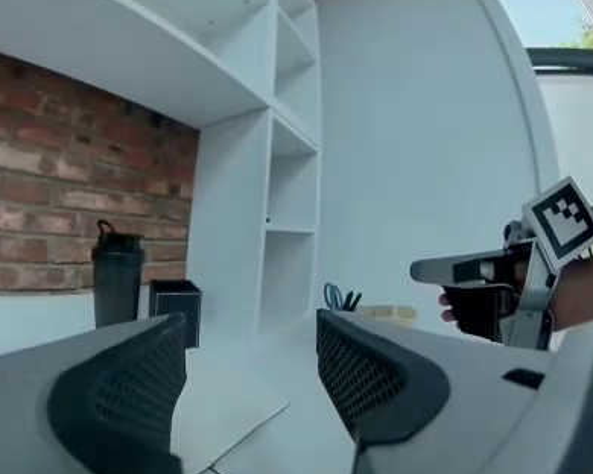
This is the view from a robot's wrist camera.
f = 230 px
Can you tell me which is farther away, the point at (x=110, y=272) or the point at (x=269, y=47)?
A: the point at (x=269, y=47)
B: the point at (x=110, y=272)

A

Given 47 cm, is the point at (x=263, y=316) nearer the camera than that?
A: Yes
B: No

B

Which object, the point at (x=142, y=15) or the point at (x=139, y=70), has more distance to the camera?
A: the point at (x=142, y=15)
B: the point at (x=139, y=70)

B

